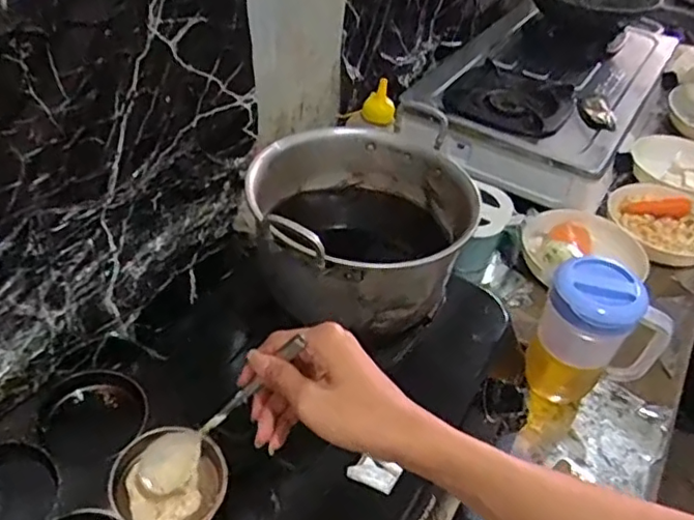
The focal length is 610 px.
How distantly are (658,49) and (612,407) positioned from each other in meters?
0.849

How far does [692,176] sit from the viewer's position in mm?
1111

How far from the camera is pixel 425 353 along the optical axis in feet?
2.515

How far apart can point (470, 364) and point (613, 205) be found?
48.0 centimetres

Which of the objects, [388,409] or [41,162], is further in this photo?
[41,162]

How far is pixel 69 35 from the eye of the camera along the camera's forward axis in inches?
19.24

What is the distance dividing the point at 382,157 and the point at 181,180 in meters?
0.228

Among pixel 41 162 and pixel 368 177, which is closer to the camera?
pixel 41 162

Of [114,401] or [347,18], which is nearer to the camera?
[114,401]

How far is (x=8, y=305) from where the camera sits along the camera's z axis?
54.1 cm

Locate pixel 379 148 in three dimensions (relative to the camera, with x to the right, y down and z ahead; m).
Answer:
(0.038, -0.129, 0.711)

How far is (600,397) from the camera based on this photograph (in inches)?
30.95

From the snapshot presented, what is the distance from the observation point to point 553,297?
691 mm

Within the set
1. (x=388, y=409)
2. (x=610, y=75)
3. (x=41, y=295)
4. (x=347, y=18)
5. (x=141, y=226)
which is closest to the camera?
(x=388, y=409)

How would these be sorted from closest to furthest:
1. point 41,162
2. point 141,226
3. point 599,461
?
1. point 41,162
2. point 141,226
3. point 599,461

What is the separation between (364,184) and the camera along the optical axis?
28.95 inches

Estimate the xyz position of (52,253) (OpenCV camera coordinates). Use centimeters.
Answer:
(-26.9, -0.6, 56.0)

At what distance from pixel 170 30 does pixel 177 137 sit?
0.108m

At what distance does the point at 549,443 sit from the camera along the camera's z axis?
0.736 meters

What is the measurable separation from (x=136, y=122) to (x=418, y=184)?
31.3 cm

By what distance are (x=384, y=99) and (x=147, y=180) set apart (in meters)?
0.347

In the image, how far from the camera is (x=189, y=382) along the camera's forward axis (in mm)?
769

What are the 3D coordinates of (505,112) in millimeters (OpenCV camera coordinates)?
(275, -255, 1061)
